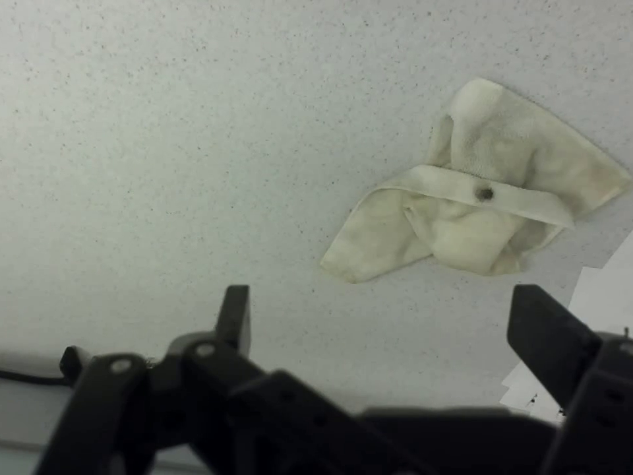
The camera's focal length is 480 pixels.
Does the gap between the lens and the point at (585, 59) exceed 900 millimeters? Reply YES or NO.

NO

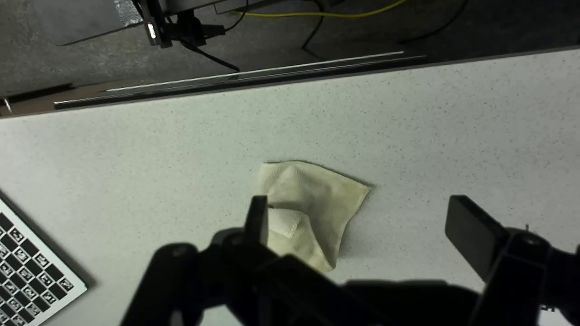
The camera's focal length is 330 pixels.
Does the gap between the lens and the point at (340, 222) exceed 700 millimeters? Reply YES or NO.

NO

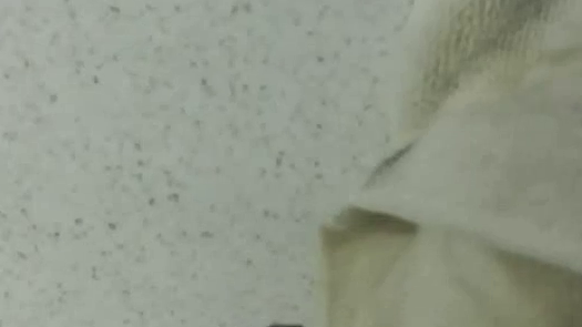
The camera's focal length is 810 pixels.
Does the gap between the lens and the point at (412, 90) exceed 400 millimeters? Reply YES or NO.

NO

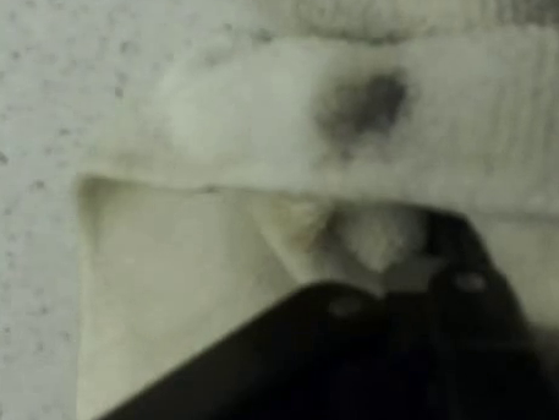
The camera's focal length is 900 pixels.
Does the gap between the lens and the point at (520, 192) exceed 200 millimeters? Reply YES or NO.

NO

